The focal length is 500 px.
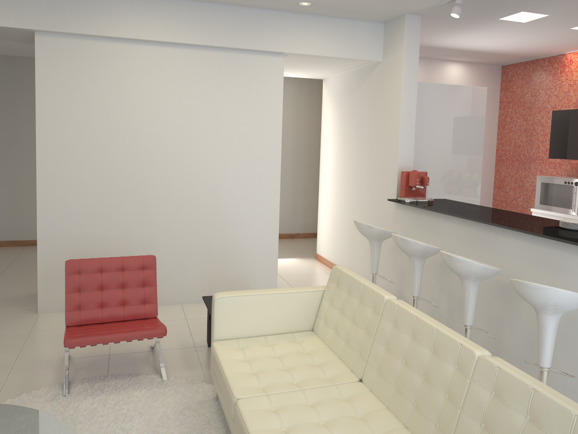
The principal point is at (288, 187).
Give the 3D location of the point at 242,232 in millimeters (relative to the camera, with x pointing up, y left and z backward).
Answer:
(-502, 519, -5566)

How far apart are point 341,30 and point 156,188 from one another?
2.68m

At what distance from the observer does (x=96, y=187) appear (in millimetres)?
5055

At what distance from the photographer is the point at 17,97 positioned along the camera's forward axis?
7813mm

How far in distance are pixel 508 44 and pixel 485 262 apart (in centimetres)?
384

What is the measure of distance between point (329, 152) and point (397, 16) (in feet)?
7.83

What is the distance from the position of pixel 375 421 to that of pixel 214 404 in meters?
1.35

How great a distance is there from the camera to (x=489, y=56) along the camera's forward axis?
25.0ft

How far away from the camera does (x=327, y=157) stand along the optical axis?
740 cm

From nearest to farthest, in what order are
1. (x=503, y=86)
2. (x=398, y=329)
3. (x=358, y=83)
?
(x=398, y=329) → (x=358, y=83) → (x=503, y=86)

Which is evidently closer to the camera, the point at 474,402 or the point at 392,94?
the point at 474,402

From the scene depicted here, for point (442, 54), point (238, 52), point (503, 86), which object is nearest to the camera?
point (238, 52)

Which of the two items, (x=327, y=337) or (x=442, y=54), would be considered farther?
(x=442, y=54)

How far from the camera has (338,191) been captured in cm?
699

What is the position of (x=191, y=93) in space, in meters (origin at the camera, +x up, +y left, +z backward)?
(0.99, 1.03, -5.25)

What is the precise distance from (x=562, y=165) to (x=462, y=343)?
19.5 feet

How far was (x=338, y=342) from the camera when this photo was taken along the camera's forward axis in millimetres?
3184

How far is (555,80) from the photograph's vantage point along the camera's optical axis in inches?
286

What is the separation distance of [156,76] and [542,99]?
568 cm

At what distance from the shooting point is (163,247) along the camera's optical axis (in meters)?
5.32

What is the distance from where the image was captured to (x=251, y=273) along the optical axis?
5.64 meters

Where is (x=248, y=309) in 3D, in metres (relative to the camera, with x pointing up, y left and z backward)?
(-0.83, 0.28, -3.42)
